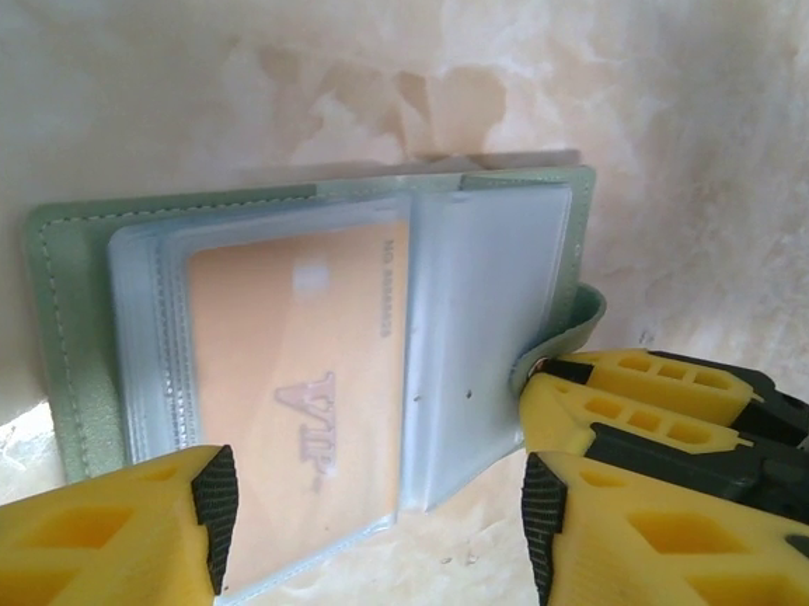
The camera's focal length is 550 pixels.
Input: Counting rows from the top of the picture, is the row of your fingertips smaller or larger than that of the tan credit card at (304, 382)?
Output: The row number is larger for the fingertips.
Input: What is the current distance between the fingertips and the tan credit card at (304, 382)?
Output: My estimate: 40 millimeters.
